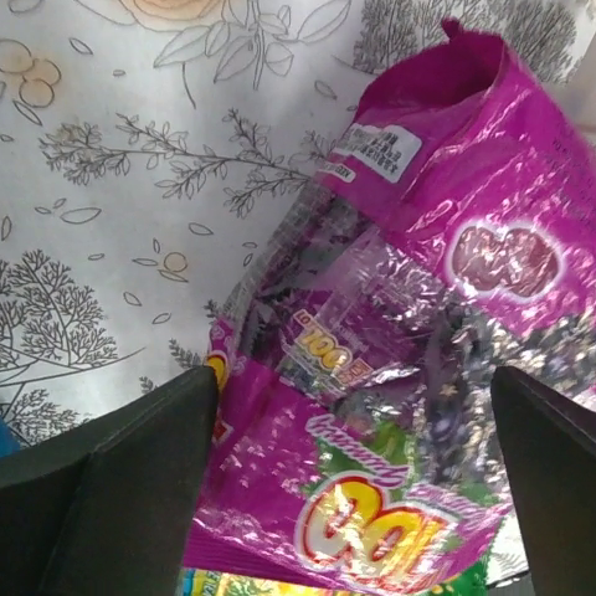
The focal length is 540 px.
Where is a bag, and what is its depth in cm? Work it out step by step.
Pixel: (466, 260)
Edge pixels: (215, 568), (582, 137)
Span in the image = sqrt((582 - 215)**2 + (568 - 137)**2) = 566 px
Actual span ~ 15.1 cm
Depth = focal length * actual span / span in the image = 540 * 15.1 / 566 = 14.4 cm
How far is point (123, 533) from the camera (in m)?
0.088
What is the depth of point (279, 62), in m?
0.168
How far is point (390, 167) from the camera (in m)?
0.133
